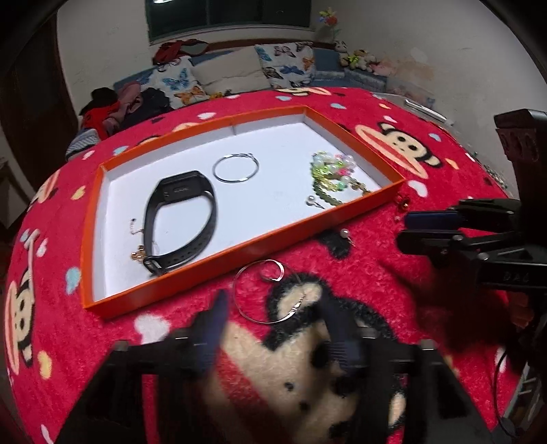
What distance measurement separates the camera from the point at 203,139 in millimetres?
243

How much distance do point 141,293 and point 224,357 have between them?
6.7 centimetres

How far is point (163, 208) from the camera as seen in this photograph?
18.3 centimetres

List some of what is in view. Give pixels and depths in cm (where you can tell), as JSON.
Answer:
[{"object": "orange tray", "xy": [239, 246], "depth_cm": 12.7}, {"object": "black band", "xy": [181, 219]}, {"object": "hoop", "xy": [235, 167]}]

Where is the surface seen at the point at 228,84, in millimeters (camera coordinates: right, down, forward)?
(-356, -1190, 1283)

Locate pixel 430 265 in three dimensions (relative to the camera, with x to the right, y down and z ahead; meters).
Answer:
(0.146, 0.026, 0.156)

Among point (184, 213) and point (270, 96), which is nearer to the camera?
point (184, 213)

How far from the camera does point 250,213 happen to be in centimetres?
18.2

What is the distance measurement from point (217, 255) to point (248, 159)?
0.477 ft

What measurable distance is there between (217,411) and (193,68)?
6.050 ft

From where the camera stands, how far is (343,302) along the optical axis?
0.14m

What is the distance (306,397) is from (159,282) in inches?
4.55

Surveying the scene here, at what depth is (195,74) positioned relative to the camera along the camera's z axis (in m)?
1.18

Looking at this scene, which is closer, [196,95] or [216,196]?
[216,196]

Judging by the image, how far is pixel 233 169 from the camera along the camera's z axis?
0.708ft

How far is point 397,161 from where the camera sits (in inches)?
10.04

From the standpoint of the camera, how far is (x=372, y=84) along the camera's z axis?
1.47m

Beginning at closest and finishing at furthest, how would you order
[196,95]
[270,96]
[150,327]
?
[150,327], [270,96], [196,95]
